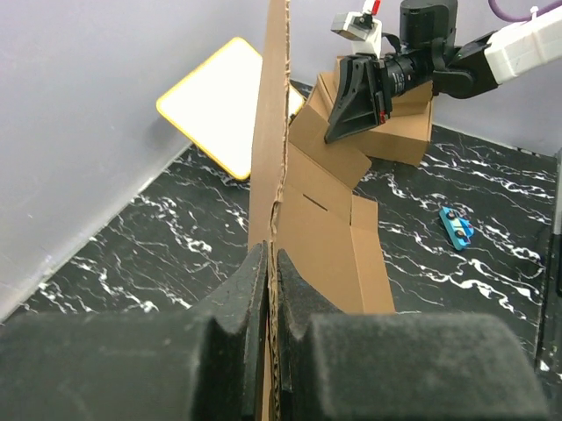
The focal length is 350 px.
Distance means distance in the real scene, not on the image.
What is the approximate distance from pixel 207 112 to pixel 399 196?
401mm

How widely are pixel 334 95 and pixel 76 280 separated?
0.586m

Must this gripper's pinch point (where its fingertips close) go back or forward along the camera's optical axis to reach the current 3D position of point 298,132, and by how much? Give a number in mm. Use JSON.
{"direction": "forward", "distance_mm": 340}

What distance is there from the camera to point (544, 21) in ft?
1.288

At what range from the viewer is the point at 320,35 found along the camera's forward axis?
2.790ft

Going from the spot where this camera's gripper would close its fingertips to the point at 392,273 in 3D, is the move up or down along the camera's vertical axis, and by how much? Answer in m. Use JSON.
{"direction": "down", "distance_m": 0.080}

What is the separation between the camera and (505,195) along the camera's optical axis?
659mm

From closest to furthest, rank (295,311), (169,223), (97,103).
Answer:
(295,311), (97,103), (169,223)

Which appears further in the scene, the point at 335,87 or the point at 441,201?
the point at 335,87

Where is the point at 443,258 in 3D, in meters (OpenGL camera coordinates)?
(0.284, -0.076, -0.575)

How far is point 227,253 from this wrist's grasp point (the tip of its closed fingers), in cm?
44.6

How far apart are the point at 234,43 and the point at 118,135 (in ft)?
1.086

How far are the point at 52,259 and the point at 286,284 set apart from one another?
0.613 metres

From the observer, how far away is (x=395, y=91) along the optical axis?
49.6cm

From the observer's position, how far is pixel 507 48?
0.415 m

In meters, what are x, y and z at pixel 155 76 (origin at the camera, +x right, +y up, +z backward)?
(-0.223, 0.256, -0.643)

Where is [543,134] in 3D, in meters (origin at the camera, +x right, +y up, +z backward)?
(0.584, 0.170, -0.739)

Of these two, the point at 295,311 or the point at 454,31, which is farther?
the point at 454,31

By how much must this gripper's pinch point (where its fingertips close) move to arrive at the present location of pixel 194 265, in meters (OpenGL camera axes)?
(-0.131, -0.069, -0.424)

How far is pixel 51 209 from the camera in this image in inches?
21.66

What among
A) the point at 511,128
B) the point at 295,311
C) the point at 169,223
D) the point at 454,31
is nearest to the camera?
the point at 295,311

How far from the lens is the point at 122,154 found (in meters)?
0.637

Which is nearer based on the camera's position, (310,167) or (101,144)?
(310,167)

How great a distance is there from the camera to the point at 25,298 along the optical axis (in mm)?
540

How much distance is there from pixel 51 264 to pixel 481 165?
2.755ft

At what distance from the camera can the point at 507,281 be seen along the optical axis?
54.8 centimetres
